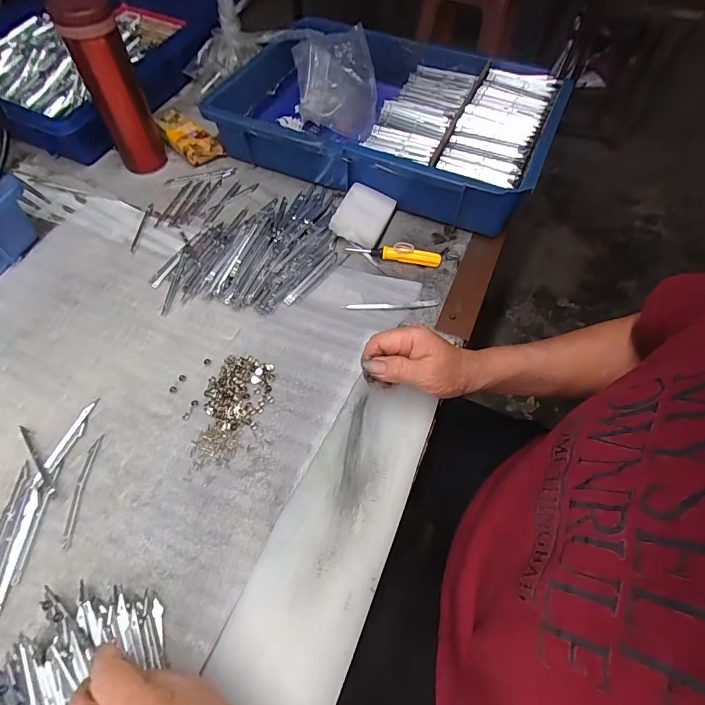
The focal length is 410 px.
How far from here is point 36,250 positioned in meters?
0.483

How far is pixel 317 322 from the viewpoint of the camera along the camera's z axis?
44.1 centimetres

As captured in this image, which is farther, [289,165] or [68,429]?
[289,165]

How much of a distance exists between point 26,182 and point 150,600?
0.536 meters

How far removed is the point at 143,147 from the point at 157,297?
0.228 m

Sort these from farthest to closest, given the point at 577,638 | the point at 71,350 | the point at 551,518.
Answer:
1. the point at 71,350
2. the point at 551,518
3. the point at 577,638

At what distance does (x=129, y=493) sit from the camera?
0.355 m

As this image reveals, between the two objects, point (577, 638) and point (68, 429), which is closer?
point (577, 638)

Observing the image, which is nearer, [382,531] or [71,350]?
[382,531]

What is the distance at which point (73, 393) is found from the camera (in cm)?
39.6

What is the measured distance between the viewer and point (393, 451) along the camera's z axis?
1.194ft

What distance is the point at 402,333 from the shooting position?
344 mm

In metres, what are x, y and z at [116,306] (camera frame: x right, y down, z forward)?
(-0.258, -0.051, 0.447)

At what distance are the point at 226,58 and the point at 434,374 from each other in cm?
59.4

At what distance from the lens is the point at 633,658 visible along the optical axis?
0.176 metres

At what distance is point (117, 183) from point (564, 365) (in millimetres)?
579

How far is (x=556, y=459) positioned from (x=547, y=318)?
0.994 meters

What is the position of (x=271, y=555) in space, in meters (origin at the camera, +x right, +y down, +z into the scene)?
(-0.063, 0.160, 0.322)

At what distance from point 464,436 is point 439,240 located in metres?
0.244

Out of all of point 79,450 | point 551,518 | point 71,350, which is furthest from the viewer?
point 71,350

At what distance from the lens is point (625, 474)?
224 millimetres

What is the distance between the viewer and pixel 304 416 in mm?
389

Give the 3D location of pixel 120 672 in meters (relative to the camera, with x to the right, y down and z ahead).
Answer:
(-0.134, 0.184, 0.235)
